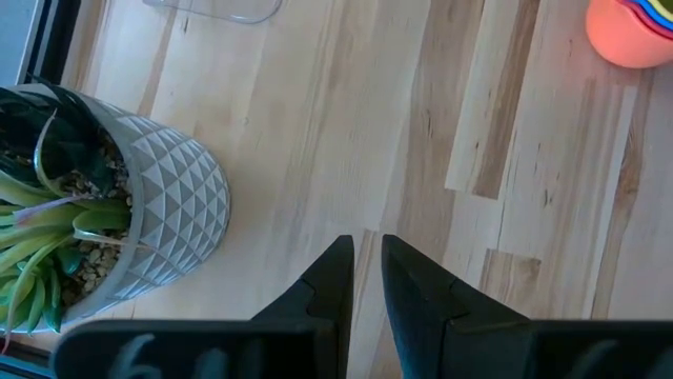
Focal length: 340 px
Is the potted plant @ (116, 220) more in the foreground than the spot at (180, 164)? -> yes
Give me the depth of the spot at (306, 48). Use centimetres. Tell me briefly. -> 29.8 cm or so.
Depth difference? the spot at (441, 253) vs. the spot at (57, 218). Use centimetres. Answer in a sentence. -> Depth difference is 13.5 cm.
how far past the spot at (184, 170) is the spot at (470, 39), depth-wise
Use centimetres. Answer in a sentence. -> My estimate is 6.5 cm.
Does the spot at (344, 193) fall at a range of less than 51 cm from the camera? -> yes
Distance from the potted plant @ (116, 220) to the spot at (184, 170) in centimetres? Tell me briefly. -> Somewhere around 5.7 cm.
